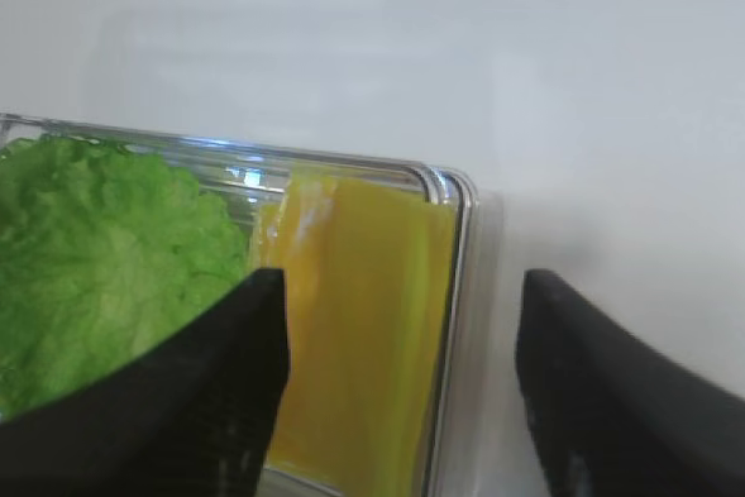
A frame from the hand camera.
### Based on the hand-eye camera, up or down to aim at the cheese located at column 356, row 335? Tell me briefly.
Needs to go down.

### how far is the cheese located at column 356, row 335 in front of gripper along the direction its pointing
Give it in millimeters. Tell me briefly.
43 mm more.

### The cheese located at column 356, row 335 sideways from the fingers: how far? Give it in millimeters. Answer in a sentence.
I'd say 13 mm to the left.

